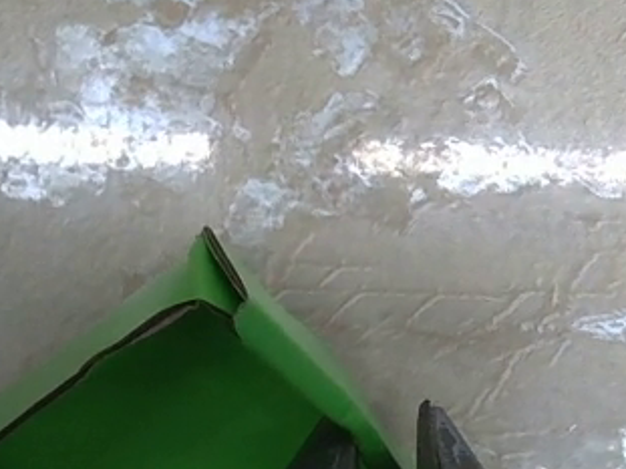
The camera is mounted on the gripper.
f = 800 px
For this image, determine the depth of the surface at [39, 218]. Use cm. Answer in JSON.
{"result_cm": 18.0}

Quick one: depth of the card located at [139, 463] in cm? Answer in JSON.
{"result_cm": 17.6}

How far into the scene is the surface at [71, 296], counting from the camera in cm? Answer in JSON.
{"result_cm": 17.8}

How far into the scene is the surface at [582, 423], counting from the camera in cm? Answer in JSON.
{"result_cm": 16.5}

Depth estimate for the surface at [584, 93], please. Use cm. Answer in JSON.
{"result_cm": 16.8}

how about the surface at [437, 141], is it farther than 10 centimetres from the camera
Answer in JSON.
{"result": true}

Along the viewing direction, how far away is the surface at [347, 260] in cm? Answer in JSON.
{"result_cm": 17.2}

